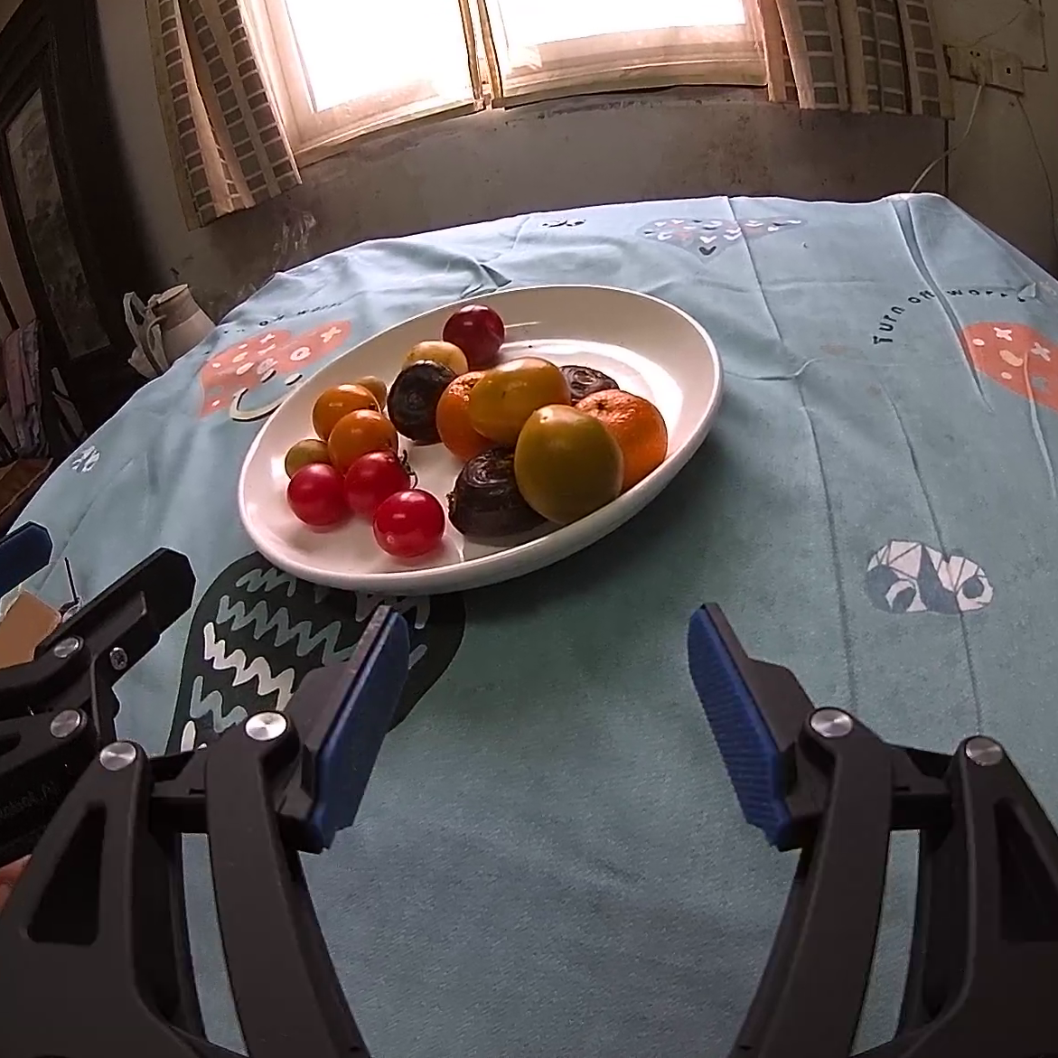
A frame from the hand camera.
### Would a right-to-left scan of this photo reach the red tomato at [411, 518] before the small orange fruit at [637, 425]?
No

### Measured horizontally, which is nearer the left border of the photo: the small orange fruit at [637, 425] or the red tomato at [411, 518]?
The red tomato

